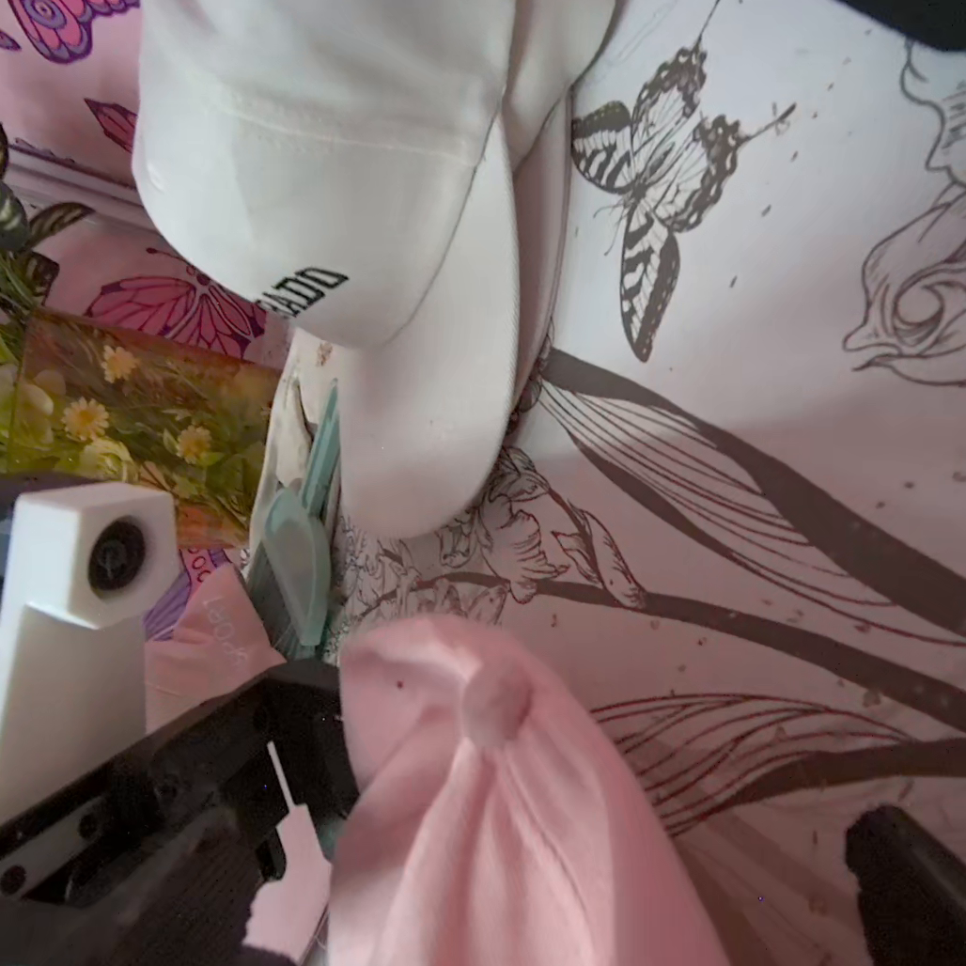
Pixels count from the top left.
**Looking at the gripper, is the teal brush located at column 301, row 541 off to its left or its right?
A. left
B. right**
A

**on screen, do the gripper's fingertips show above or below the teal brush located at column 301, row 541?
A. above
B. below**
B

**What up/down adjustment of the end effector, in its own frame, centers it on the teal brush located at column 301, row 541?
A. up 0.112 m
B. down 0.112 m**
B

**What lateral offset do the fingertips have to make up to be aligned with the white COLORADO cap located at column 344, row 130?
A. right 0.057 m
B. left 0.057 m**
B

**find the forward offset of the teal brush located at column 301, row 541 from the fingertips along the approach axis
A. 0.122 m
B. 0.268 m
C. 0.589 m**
B

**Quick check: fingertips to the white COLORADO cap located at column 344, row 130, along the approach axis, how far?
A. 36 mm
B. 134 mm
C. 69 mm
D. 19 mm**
B

